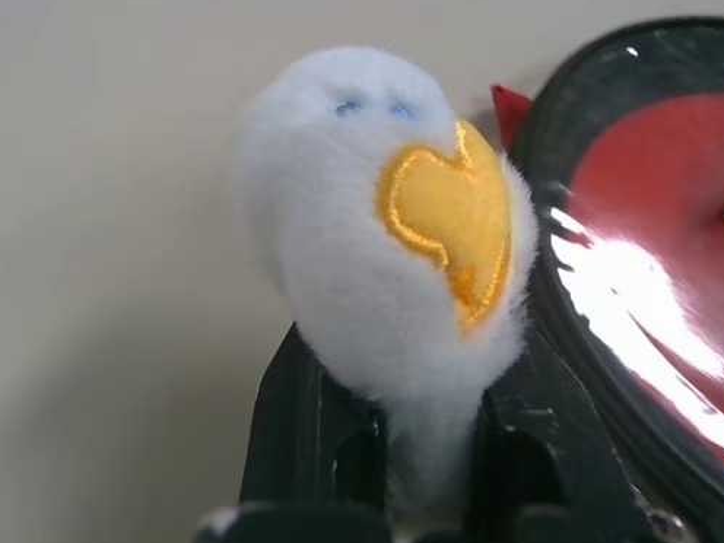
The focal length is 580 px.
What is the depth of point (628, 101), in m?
0.17
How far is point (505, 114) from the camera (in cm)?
17.8
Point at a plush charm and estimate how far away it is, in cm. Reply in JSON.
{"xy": [393, 226], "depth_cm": 6.1}
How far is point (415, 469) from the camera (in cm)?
6.6
